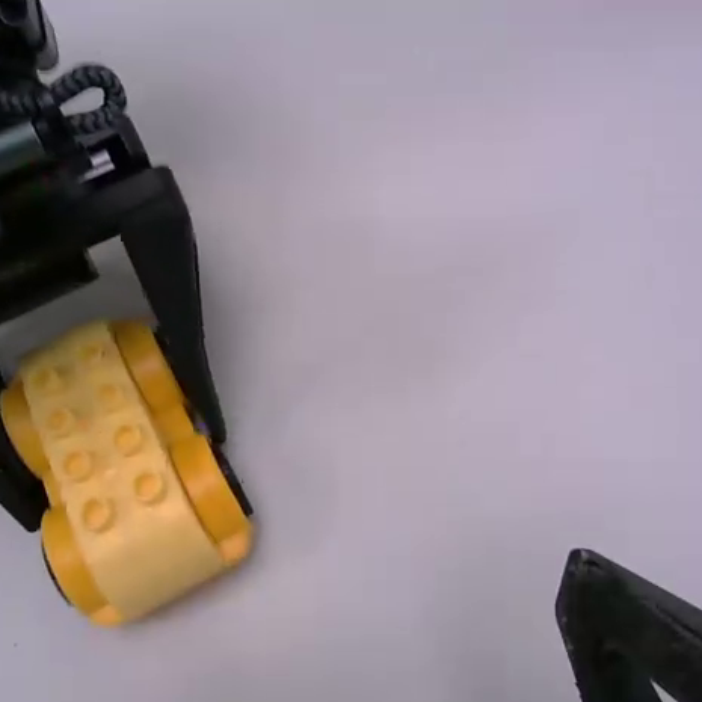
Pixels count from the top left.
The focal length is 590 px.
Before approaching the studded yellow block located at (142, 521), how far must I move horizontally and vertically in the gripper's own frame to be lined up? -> left 3.5 cm; down 3.6 cm
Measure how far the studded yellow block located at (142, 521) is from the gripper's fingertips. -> 7.7 cm
